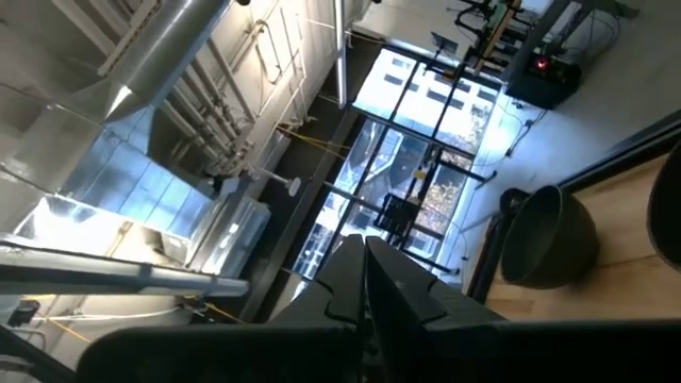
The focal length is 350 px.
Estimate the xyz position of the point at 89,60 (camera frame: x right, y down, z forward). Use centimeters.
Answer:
(-153.9, -80.1, 212.5)

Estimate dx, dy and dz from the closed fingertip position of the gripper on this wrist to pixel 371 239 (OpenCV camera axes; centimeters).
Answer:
(-0.1, -0.4, -0.8)

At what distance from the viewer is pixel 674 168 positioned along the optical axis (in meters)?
0.28

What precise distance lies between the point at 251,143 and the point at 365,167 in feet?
5.06

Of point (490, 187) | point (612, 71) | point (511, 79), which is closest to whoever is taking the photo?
point (612, 71)

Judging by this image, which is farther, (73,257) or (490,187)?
(490,187)

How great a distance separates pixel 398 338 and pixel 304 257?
180.77 inches

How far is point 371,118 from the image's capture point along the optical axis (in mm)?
4863

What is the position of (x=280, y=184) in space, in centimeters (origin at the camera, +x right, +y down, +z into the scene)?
(-80.5, -6.8, 483.2)

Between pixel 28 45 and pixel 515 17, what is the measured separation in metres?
3.79

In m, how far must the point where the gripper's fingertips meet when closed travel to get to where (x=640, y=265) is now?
0.40

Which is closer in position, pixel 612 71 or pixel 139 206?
pixel 139 206

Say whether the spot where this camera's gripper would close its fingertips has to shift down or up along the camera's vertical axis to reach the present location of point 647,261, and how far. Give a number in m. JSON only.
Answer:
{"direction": "down", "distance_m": 0.056}

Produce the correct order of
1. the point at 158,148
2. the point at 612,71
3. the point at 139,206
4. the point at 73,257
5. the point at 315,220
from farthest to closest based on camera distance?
1. the point at 315,220
2. the point at 158,148
3. the point at 612,71
4. the point at 139,206
5. the point at 73,257

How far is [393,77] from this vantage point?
495.7 centimetres

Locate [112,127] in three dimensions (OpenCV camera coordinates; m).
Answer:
(-1.223, -0.337, 1.860)

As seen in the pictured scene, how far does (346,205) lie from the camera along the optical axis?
4633mm

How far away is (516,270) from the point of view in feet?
1.65

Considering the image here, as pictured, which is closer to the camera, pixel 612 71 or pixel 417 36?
pixel 612 71

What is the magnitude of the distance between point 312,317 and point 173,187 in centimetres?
280.5

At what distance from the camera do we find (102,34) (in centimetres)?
199.6

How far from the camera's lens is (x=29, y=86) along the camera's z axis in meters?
1.88

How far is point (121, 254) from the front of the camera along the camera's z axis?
3.08m

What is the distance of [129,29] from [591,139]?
3.12 m

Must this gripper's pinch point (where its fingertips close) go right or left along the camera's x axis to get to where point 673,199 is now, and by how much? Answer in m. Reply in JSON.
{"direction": "right", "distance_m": 0.257}

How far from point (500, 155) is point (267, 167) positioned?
2.99m

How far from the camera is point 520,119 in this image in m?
3.98
